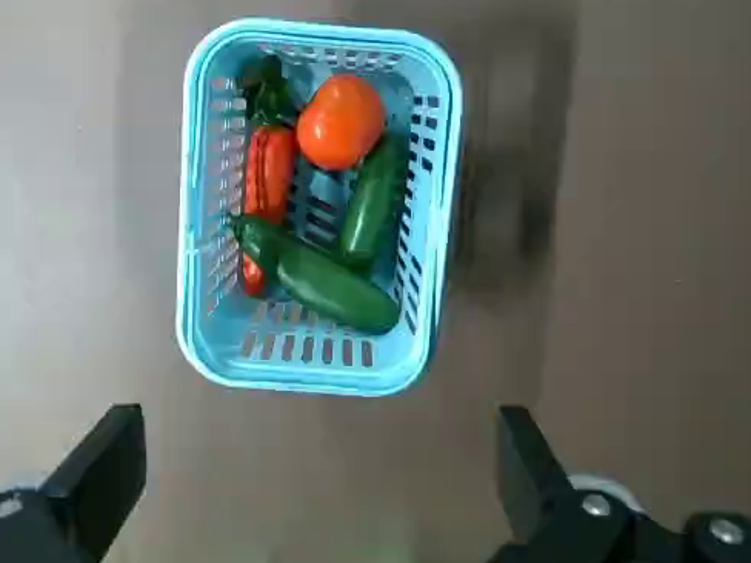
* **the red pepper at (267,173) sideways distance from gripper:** 0.076 meters left
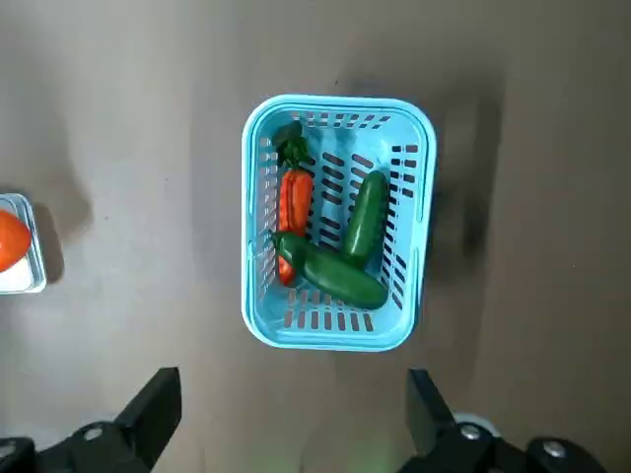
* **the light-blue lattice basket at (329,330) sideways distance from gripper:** 0.023 meters right
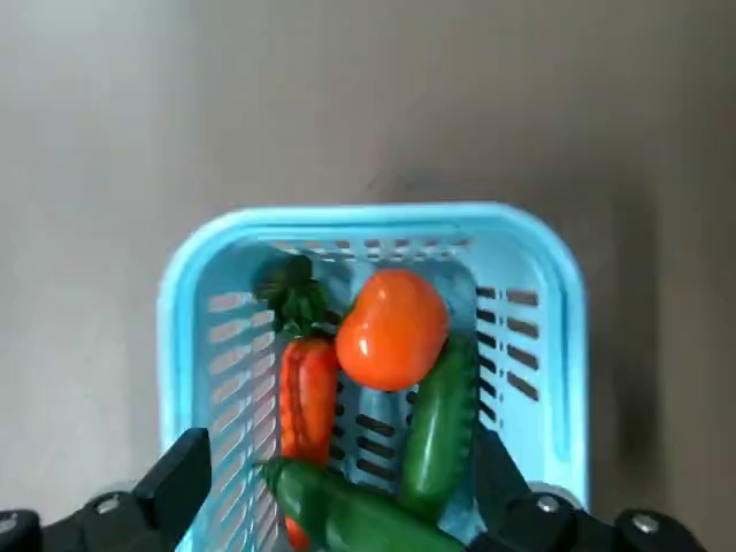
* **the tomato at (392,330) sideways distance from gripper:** 0.023 meters right
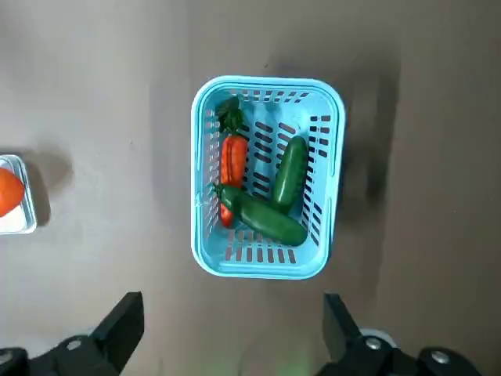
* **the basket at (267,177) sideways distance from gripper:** 0.036 meters right
